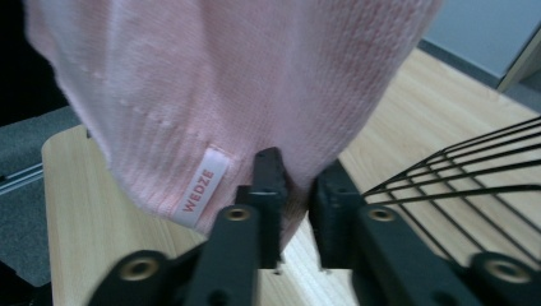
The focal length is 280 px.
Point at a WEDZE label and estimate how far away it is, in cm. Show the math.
Pixel: (203, 185)
Edge pixels: (191, 183), (212, 194)
Span in pixels = sqrt((212 - 191)**2 + (194 - 183)**2) = 24 px
Actual span ~ 1.2 cm
Depth = focal length * actual span / span in pixels = 280 * 1.2 / 24 = 14.0 cm
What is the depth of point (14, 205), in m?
1.04
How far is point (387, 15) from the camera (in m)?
0.07
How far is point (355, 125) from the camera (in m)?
0.08
